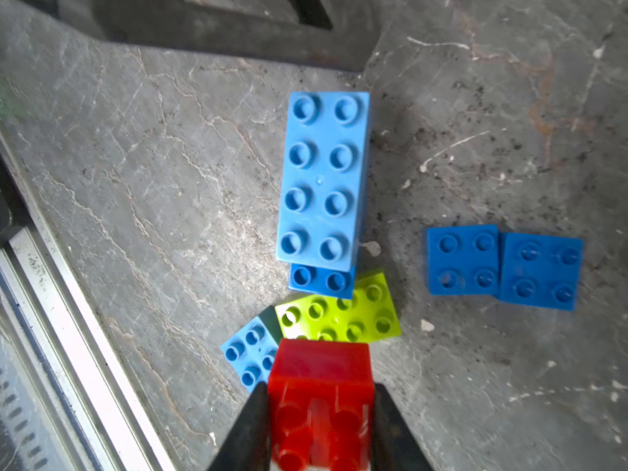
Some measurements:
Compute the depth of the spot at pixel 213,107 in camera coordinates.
18.3 centimeters

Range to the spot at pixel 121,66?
19.7 centimeters

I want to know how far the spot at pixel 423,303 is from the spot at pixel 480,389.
5.4 centimeters

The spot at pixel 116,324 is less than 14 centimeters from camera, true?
no

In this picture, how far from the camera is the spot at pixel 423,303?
15.9 centimeters

